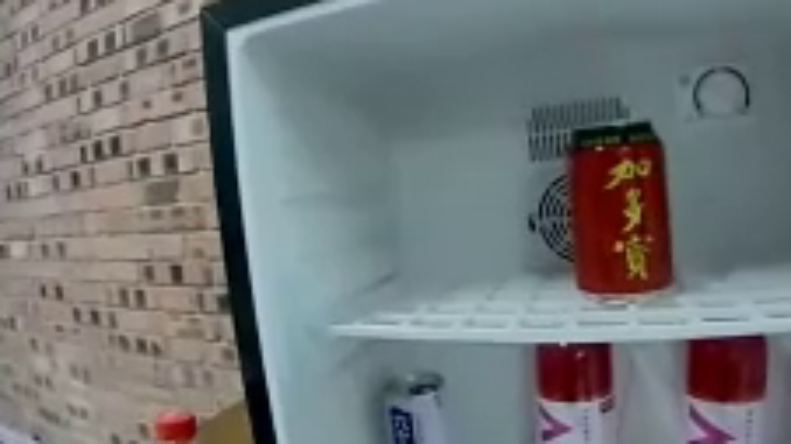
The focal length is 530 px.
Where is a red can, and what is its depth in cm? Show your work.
Location: (621, 208)
Opposite edges: (572, 213), (666, 207)
Size in pixels = sqrt((666 - 572)^2 + (213 - 207)^2) = 94 px
Physical size ≈ 6.0 cm
Distance = focal length * physical size / size in pixels = 530 * 6.0 / 94 = 33.8 cm
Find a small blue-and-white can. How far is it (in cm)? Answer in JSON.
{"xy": [421, 431], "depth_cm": 38.9}
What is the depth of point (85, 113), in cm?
113.2
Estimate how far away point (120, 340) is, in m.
1.18
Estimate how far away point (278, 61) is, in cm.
34.2
